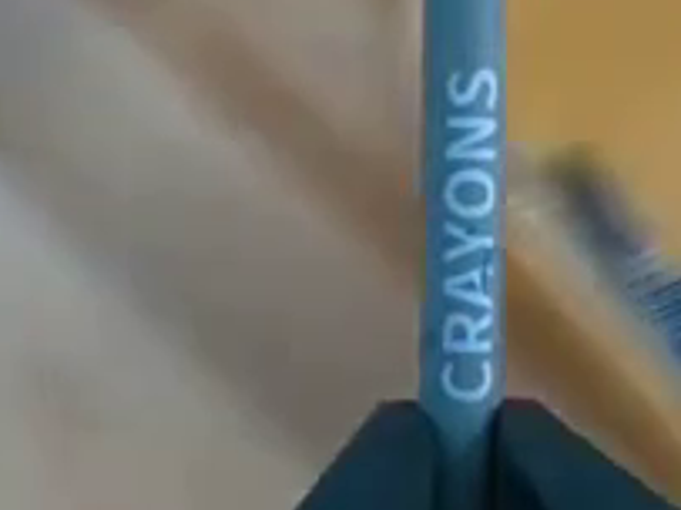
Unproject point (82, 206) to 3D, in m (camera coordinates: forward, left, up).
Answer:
(0.233, 0.055, 0.010)

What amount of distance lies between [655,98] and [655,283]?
4.4 centimetres

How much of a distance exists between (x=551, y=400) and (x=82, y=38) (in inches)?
5.12

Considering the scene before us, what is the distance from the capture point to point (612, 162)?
25.1 cm

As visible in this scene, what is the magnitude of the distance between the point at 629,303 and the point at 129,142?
117mm

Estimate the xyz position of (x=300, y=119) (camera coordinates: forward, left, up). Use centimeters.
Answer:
(24.3, 0.9, 3.0)

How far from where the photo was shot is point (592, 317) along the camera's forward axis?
23.5 cm

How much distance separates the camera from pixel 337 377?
9.24 inches

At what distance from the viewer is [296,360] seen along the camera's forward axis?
0.234 meters

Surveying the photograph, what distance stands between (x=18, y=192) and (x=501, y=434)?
0.161m

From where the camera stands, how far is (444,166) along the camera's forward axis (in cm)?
9.7

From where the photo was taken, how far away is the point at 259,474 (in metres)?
0.229

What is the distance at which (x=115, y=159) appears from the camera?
9.29 inches

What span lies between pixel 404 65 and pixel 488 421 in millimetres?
159

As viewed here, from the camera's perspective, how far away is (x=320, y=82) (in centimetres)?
24.4

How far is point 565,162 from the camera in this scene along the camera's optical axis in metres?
0.249

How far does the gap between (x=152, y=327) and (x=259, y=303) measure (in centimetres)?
2.3

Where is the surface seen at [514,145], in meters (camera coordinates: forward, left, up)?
(0.248, -0.040, 0.025)
